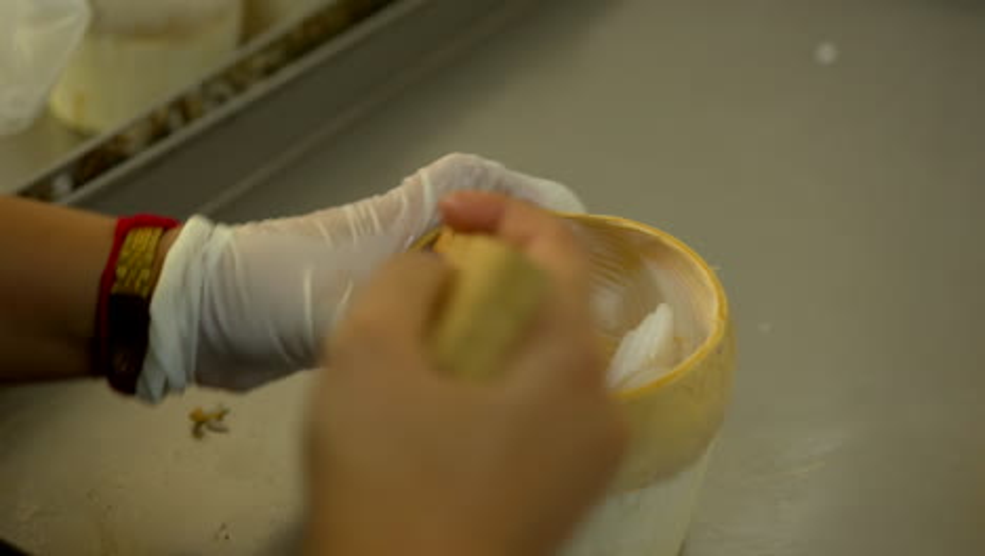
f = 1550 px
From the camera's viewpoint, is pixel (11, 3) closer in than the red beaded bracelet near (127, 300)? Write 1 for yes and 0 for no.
0

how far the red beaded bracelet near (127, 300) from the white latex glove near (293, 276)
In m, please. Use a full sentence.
The red beaded bracelet near (127, 300) and the white latex glove near (293, 276) sit about 0.060m from each other.

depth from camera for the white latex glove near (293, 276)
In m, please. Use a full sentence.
Judging by eye, the white latex glove near (293, 276) is 0.554m from the camera.

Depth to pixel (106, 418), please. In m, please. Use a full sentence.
The z-distance from the camera to pixel (106, 418) is 0.649m.

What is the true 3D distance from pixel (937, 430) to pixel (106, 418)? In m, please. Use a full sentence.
The 3D distance between pixel (937, 430) and pixel (106, 418) comes to 0.344m.

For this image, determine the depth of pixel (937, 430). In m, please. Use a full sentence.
From the viewpoint of this photo, pixel (937, 430) is 0.631m away.

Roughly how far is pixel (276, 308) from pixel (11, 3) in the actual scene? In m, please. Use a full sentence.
From pixel (276, 308) to pixel (11, 3) it is 0.251m.

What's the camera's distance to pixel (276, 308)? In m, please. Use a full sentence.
The estimated depth of pixel (276, 308) from the camera is 0.552m.

